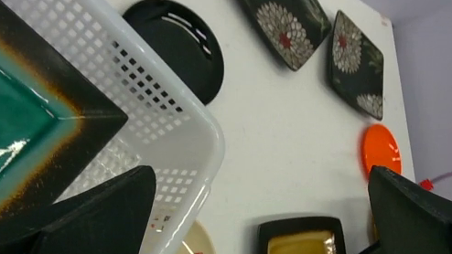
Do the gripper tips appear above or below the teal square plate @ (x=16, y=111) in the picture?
below
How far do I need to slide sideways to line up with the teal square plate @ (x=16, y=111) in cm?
left: 21.0 centimeters
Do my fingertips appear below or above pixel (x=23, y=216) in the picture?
above
